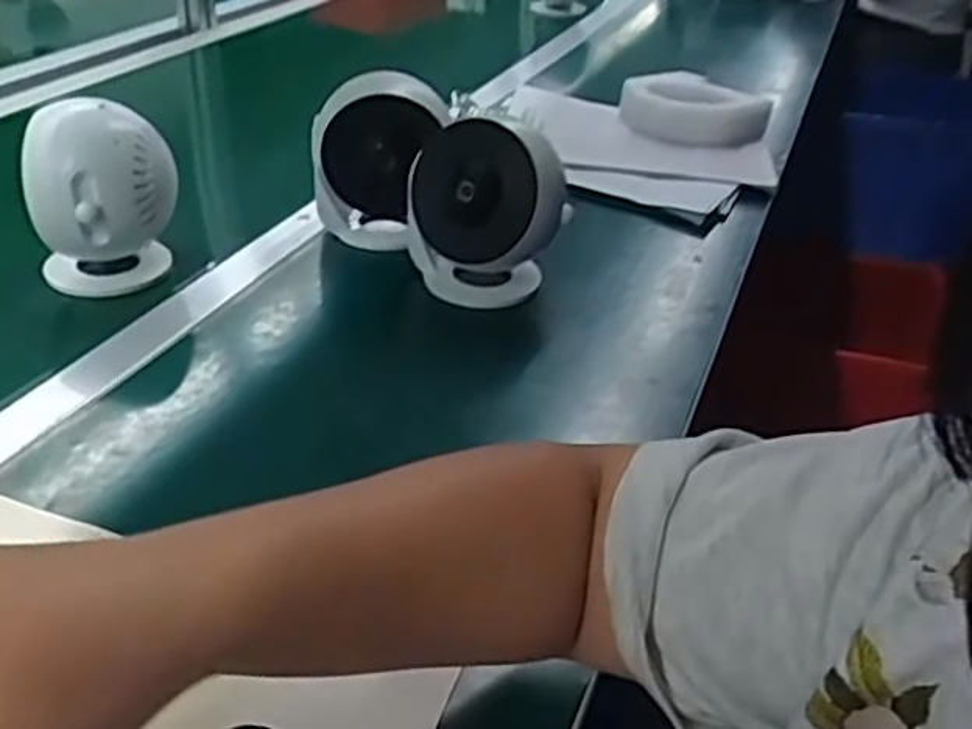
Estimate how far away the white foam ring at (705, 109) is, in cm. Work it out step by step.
Edges: (621, 93), (766, 127)
Actual size: about 17.3 cm
Size in pixels = sqrt((766 - 621)^2 + (127 - 93)^2) = 149 px
Focal length: about 930 px
Depth = focal length * actual size / size in pixels = 930 * 17.3 / 149 = 108.0 cm
